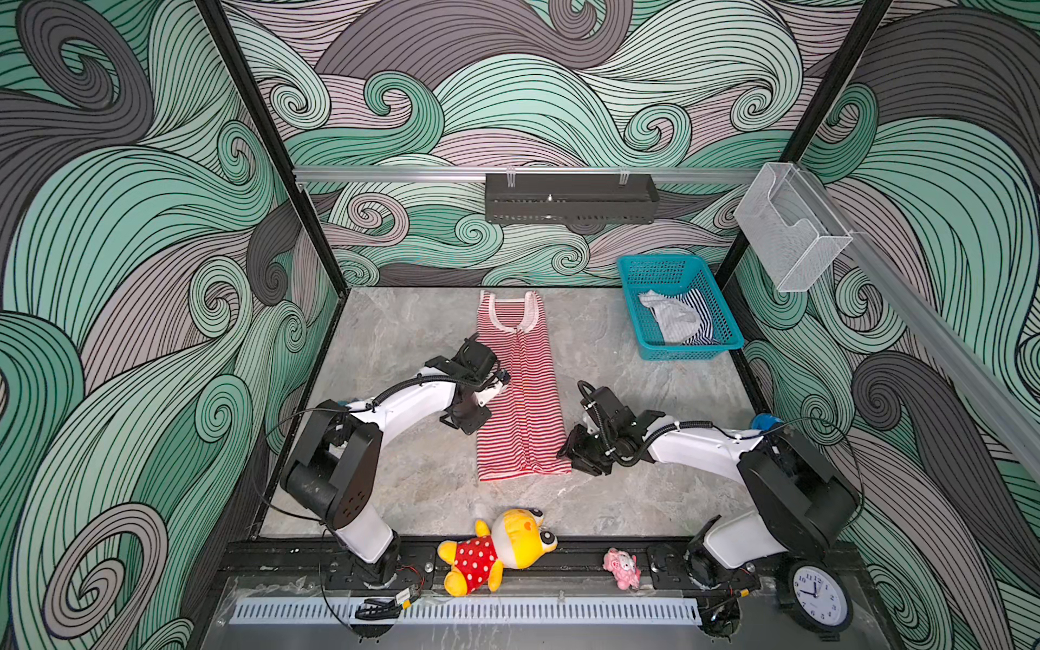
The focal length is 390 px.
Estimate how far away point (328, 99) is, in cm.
85.3
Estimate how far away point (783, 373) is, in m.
0.983
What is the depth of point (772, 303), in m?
1.023
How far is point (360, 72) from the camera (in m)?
0.812
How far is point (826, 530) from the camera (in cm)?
42.9
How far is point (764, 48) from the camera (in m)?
0.776
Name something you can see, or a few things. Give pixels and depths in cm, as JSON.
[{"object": "yellow plush toy red dress", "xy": [517, 539], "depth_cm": 71.7}, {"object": "black perforated metal shelf", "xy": [623, 197], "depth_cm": 97.0}, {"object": "black base mounting rail", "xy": [256, 570], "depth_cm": 75.4}, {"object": "small pink plush toy", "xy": [625, 569], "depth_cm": 71.7}, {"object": "white slotted cable duct", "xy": [267, 610], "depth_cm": 71.3}]
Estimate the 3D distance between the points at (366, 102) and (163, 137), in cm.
37.5
